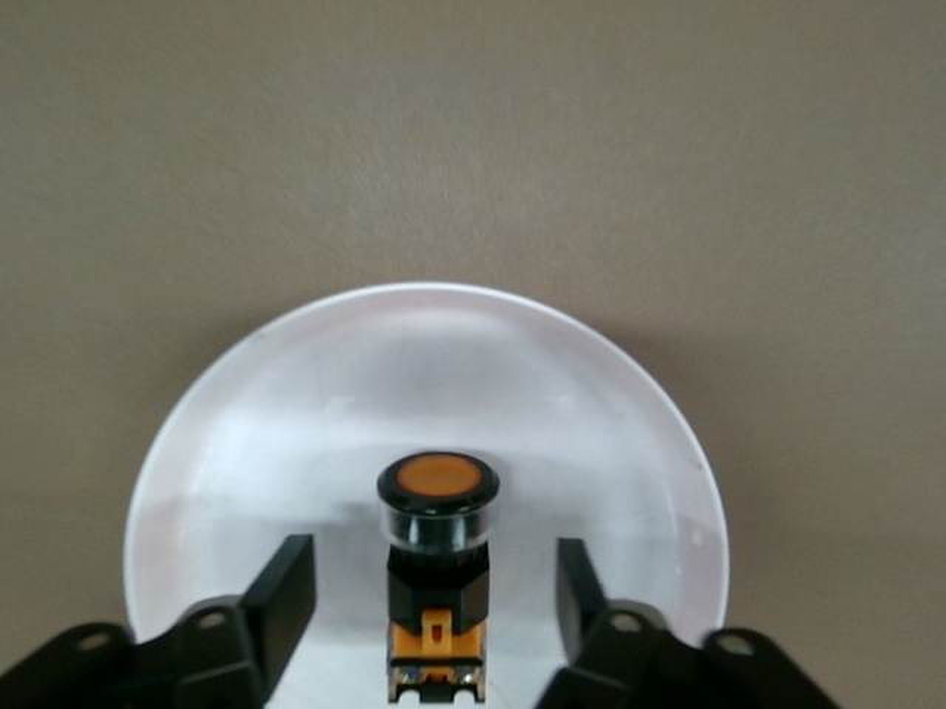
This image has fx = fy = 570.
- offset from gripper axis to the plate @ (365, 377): Left 1 inch and up 2 inches.
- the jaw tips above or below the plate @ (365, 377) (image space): Below.
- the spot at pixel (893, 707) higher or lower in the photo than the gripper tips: Lower.
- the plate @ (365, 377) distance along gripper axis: 1 inch.
